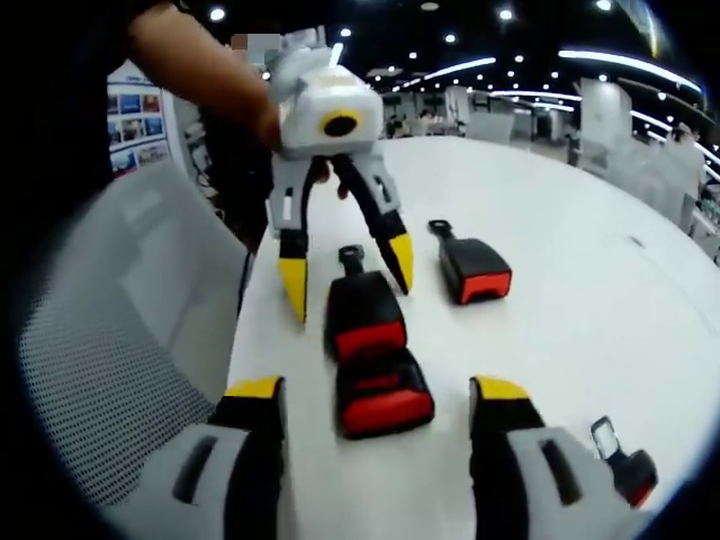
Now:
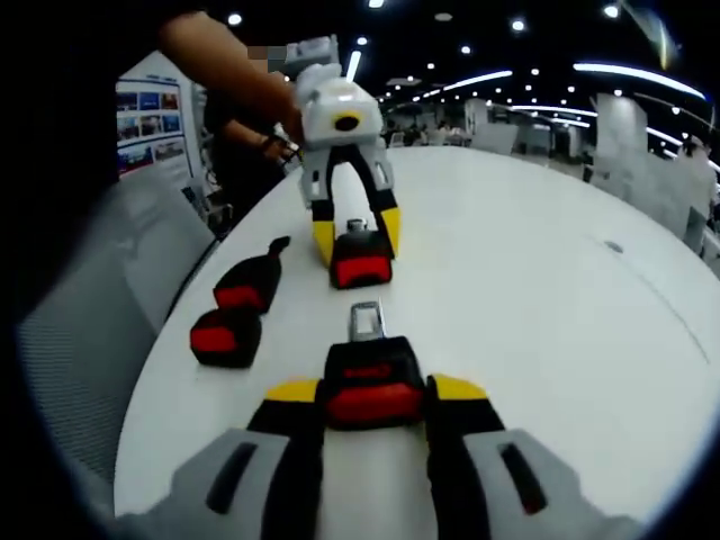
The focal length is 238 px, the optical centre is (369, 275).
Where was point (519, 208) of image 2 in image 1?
[551, 205]
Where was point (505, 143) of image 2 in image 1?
[501, 133]
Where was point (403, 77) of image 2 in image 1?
[384, 67]
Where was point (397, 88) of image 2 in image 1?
[377, 79]
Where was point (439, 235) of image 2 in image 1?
[510, 238]
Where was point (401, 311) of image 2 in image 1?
[528, 318]
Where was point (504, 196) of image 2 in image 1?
[532, 192]
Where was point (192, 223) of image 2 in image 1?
[220, 231]
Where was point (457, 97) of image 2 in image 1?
[437, 85]
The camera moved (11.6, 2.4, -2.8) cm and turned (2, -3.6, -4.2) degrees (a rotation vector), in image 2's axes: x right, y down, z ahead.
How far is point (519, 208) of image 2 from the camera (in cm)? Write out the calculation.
In image 1: (551, 205)
Lens distortion: too large to triangulate
Depth by eye ≈ 36.1 cm
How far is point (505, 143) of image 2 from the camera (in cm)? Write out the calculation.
In image 1: (501, 133)
Lens distortion: too large to triangulate
Depth by eye ≈ 109.7 cm
